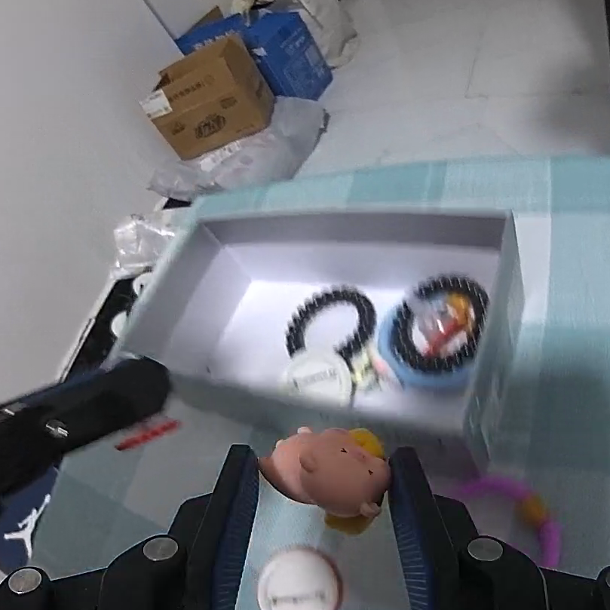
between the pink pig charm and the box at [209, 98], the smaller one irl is the pink pig charm.
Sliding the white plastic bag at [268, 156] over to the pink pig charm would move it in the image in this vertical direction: down.
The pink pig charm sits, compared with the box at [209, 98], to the right in the photo.
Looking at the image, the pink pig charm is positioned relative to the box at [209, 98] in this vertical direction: down.
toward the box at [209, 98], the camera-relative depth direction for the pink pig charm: farther
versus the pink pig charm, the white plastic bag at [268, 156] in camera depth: farther
